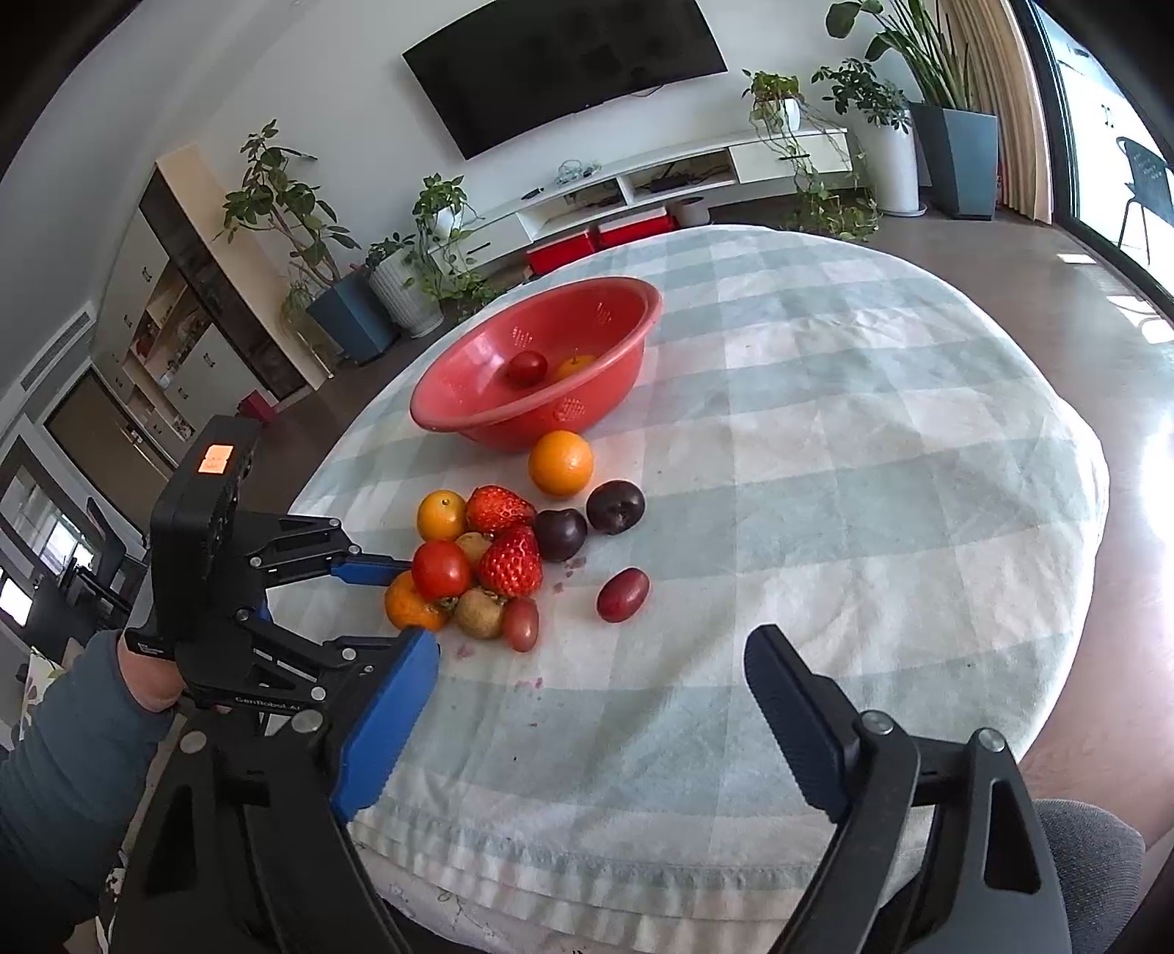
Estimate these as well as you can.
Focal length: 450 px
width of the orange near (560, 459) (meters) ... 0.037
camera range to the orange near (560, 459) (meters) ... 0.249
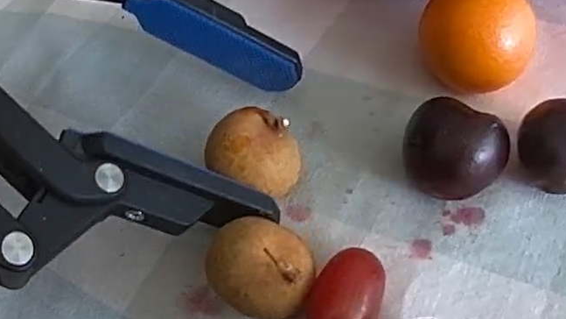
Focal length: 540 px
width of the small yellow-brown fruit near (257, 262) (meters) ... 0.027
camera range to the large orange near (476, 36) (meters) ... 0.151
